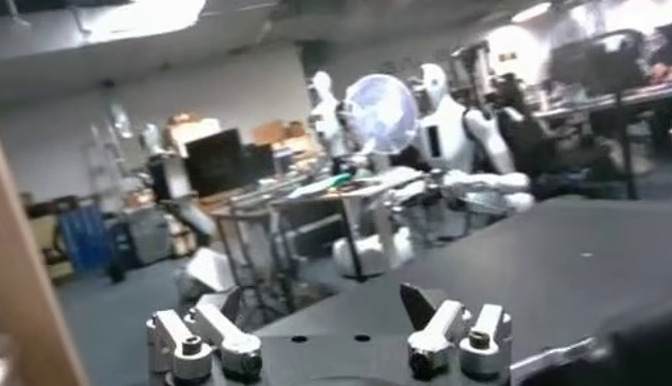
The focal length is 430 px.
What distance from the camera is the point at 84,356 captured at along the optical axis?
3.050m

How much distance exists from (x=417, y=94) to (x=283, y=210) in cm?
91.5

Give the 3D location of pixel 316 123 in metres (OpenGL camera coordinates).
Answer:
(-0.144, 0.508, -3.155)

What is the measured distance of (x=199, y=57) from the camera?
6462 millimetres

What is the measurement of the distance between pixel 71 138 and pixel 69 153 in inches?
8.82

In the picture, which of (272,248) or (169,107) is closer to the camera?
(272,248)

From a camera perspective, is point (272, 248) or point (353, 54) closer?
point (272, 248)

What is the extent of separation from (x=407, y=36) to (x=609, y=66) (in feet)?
17.453

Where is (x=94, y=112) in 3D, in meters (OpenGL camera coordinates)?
(-3.664, 1.218, -6.288)

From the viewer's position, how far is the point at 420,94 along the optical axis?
221.8cm

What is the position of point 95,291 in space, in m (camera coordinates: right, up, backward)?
(-2.918, -1.197, -5.036)

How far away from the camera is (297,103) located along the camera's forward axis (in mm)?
6843

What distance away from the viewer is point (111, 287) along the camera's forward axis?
5071 millimetres

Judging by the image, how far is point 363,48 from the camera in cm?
682.5

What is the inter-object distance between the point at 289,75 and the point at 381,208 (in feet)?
17.219

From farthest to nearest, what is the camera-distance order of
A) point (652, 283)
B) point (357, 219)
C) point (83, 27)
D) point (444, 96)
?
point (83, 27), point (357, 219), point (444, 96), point (652, 283)

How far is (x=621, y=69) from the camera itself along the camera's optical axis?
1.912m

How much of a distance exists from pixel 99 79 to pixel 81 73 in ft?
0.854

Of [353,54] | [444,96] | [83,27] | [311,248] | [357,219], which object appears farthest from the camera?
[353,54]

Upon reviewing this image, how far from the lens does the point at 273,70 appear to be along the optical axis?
21.959 ft

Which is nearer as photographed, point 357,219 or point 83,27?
point 357,219

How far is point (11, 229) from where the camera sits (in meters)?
0.878

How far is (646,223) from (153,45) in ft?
22.183
